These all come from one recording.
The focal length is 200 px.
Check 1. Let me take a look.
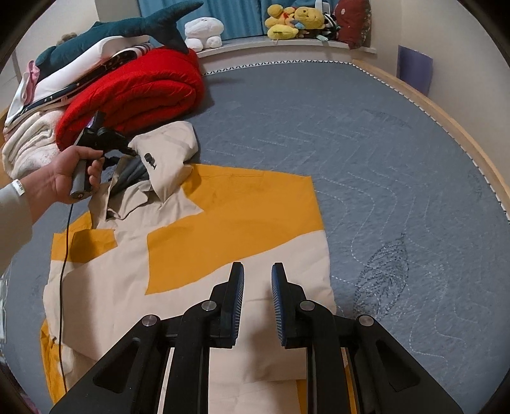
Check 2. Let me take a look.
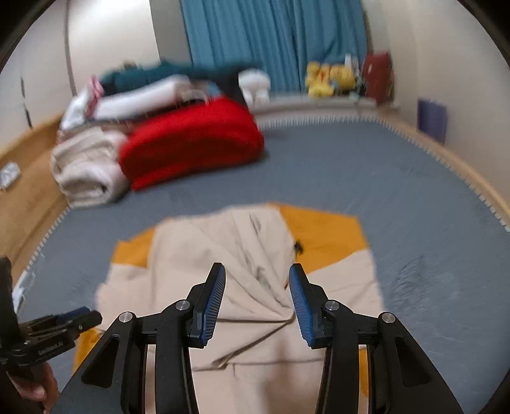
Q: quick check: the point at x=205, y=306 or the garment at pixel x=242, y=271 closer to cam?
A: point at x=205, y=306
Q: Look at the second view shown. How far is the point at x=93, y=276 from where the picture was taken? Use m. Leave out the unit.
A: 0.397
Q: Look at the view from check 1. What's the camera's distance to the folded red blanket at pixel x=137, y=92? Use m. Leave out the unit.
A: 0.392
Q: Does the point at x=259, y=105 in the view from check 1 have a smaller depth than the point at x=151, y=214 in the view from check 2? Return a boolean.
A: True
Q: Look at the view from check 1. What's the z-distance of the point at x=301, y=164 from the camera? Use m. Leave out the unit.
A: 0.336
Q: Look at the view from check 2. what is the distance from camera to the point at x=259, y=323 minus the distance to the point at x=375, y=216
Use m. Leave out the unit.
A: -0.134
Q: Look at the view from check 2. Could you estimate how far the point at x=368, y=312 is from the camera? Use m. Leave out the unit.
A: 0.239
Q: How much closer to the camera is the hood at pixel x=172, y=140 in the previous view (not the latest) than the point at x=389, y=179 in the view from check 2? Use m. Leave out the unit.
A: 0.169
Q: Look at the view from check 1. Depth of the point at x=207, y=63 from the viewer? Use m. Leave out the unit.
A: 0.775
